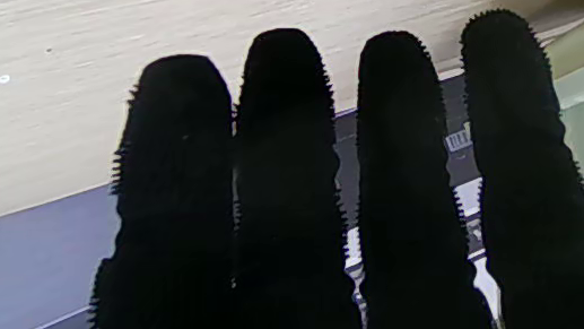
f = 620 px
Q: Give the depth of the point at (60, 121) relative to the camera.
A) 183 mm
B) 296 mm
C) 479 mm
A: B) 296 mm
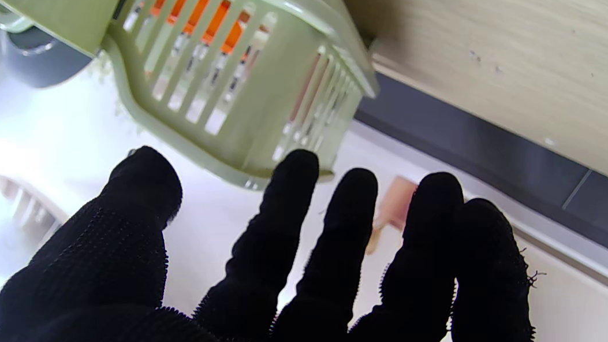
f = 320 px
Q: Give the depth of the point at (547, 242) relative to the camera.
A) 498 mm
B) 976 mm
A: A) 498 mm
